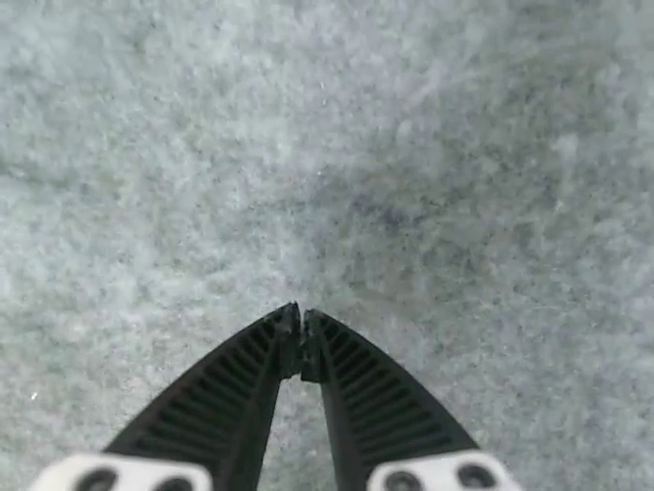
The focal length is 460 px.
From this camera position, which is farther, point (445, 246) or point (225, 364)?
point (445, 246)

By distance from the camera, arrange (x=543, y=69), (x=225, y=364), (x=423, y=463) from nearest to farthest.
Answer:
(x=423, y=463) → (x=225, y=364) → (x=543, y=69)

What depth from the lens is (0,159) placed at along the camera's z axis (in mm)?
135

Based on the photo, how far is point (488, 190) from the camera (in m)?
0.132

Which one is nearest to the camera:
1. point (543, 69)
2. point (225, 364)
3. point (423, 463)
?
point (423, 463)

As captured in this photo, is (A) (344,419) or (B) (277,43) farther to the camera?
(B) (277,43)

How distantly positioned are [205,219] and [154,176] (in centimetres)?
1.9

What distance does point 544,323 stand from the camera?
5.48 inches

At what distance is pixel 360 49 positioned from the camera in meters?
0.129

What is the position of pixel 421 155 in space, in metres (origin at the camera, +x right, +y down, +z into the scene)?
(0.024, -0.026, 0.132)

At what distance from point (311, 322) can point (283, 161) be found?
0.155 feet

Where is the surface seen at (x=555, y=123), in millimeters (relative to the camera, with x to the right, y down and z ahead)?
(61, -34, 129)

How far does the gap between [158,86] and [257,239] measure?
51 mm

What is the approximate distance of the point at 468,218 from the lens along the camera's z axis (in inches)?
5.28

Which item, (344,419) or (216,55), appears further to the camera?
(216,55)

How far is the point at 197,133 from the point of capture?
5.24 inches

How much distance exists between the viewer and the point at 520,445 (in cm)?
14.7

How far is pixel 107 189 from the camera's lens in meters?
0.136

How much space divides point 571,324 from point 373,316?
6.0cm

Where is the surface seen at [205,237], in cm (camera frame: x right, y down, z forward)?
(-3.9, -0.2, 13.7)

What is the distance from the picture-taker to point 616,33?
124 millimetres

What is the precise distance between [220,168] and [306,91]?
0.109 ft

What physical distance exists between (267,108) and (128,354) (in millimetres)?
86
